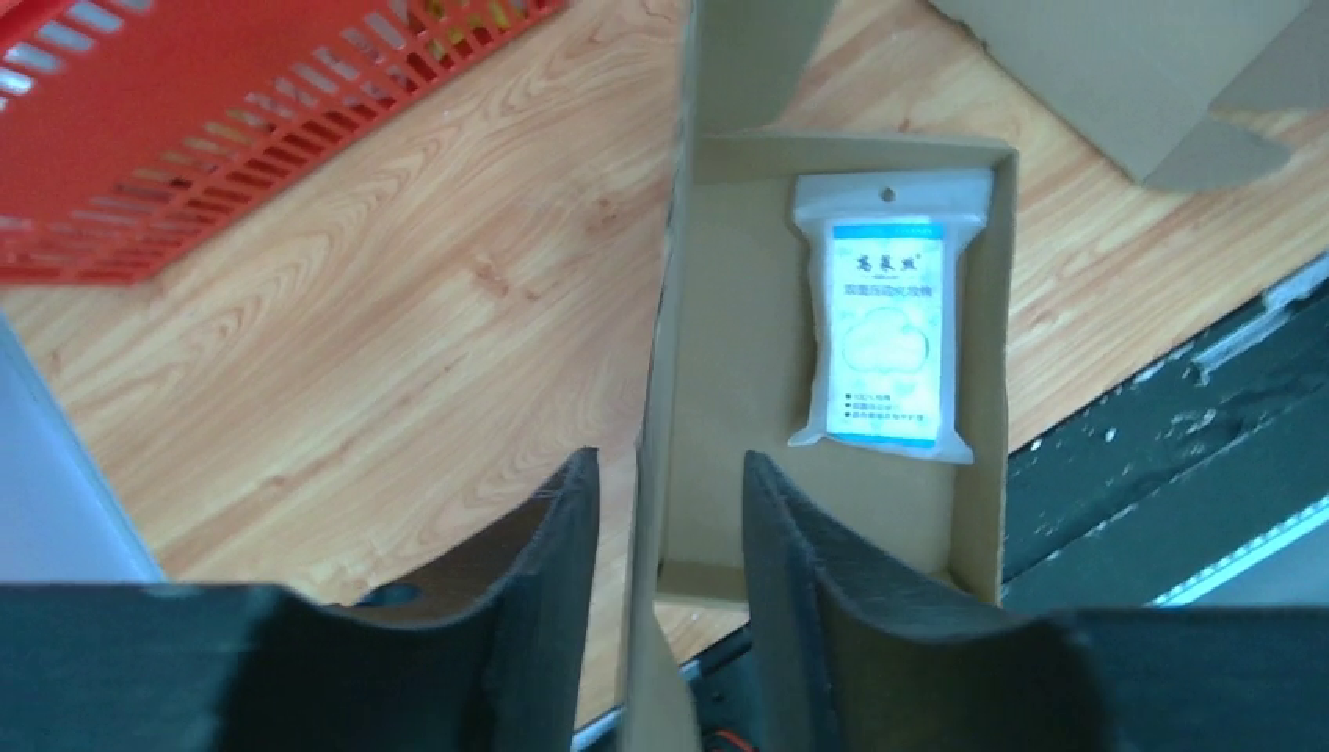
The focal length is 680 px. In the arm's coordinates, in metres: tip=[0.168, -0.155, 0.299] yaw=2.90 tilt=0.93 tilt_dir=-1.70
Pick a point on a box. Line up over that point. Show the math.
Box: pixel (731, 359)
Going straight down, the gripper lands at: (731, 423)
Gap right in the image ≈ -0.001 m
Gap up in the image ≈ 0.041 m
Image right, in the arm's axes = (cos(yaw), sin(yaw)) = (cos(2.90), sin(2.90)) = (-0.971, 0.239)
Image up, in the arm's axes = (-sin(yaw), cos(yaw)) = (-0.239, -0.971)
Move = gap right · image right + gap up · image up = -0.001 · (-0.971, 0.239) + 0.041 · (-0.239, -0.971) = (-0.009, -0.040) m
New position = tip + move = (0.168, -0.155) + (-0.009, -0.040) = (0.159, -0.195) m
Length of the move = √((-0.009)² + (-0.040)²) = 0.041 m
Lined up already (within 0.02 m)? 0.041 ≥ 0.02, so no
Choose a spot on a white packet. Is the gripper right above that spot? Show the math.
White packet: pixel (887, 223)
Going straight down, the gripper lands at: (731, 423)
Gap right in the image ≈ 0.089 m
Gap up in the image ≈ 0.117 m
Image right, in the arm's axes = (cos(yaw), sin(yaw)) = (cos(2.90), sin(2.90)) = (-0.971, 0.239)
Image up, in the arm's axes = (-sin(yaw), cos(yaw)) = (-0.239, -0.971)
Move = gap right · image right + gap up · image up = 0.089 · (-0.971, 0.239) + 0.117 · (-0.239, -0.971) = (-0.114, -0.092) m
New position = tip + move = (0.168, -0.155) + (-0.114, -0.092) = (0.054, -0.247) m
Length of the move = √((-0.114)² + (-0.092)²) = 0.146 m
Lined up (within 0.02 m)? 0.146 ≥ 0.02, so no
